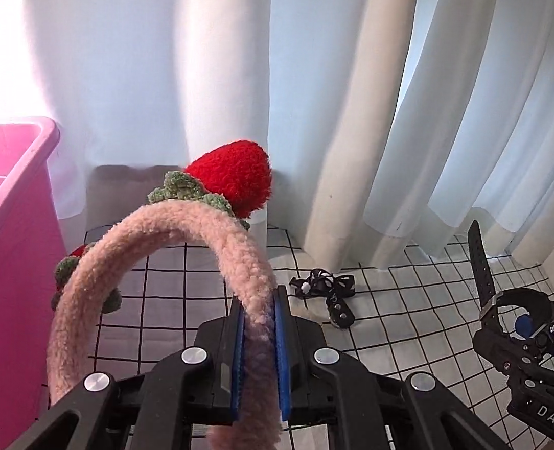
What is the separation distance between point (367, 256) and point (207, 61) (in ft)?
1.041

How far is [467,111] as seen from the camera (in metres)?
0.342

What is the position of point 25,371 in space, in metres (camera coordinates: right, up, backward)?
(-0.222, -0.135, -0.190)

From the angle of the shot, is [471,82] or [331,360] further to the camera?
[471,82]

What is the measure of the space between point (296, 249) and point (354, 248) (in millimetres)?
82

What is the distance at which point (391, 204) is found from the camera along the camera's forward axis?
0.355 metres

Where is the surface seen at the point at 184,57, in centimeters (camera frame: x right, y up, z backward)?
(-8.5, 15.7, -25.5)

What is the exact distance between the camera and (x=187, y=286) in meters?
0.353

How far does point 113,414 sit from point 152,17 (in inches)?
12.97

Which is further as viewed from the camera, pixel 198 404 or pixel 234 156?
pixel 234 156

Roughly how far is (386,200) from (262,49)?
0.739 ft

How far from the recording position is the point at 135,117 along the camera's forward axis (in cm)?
31.9

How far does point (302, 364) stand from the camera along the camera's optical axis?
7.8 centimetres

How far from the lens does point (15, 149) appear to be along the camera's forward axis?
0.731 feet

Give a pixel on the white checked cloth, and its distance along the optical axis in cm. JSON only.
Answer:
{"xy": [402, 314], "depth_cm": 38.3}

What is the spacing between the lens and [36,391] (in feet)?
0.682

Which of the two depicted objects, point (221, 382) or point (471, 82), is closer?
point (221, 382)

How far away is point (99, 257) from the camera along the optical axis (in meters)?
0.121

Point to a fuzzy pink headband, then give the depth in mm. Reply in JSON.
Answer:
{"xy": [171, 217], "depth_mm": 133}

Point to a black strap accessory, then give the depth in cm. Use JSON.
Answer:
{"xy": [326, 291], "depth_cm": 35.0}
